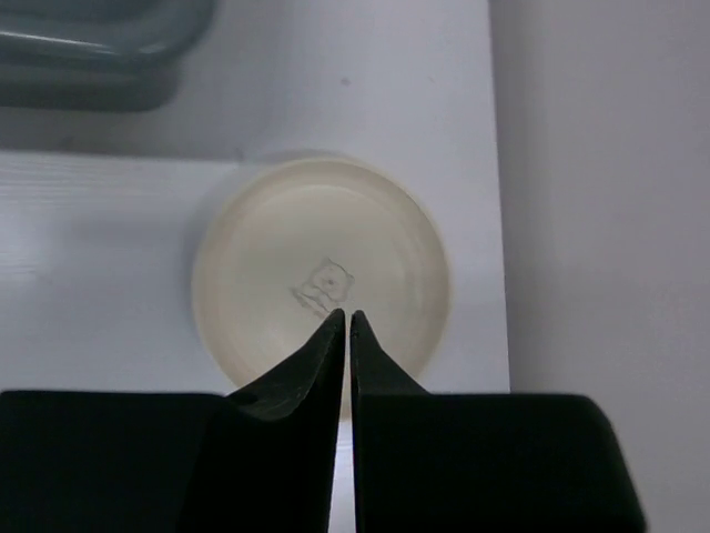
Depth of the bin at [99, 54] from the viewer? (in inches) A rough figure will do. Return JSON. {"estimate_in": 7}
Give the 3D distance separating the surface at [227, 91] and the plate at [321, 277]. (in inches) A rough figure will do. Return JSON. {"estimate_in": 6}
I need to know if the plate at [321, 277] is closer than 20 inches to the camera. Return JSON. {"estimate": true}
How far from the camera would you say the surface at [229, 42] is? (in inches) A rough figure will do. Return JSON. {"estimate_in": 13}
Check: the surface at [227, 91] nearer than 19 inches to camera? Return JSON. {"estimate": true}
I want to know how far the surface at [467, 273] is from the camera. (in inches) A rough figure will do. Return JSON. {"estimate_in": 15}
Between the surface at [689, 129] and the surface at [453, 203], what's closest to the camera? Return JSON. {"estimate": "surface at [689, 129]"}
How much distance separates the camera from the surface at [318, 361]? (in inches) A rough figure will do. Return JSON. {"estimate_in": 4}
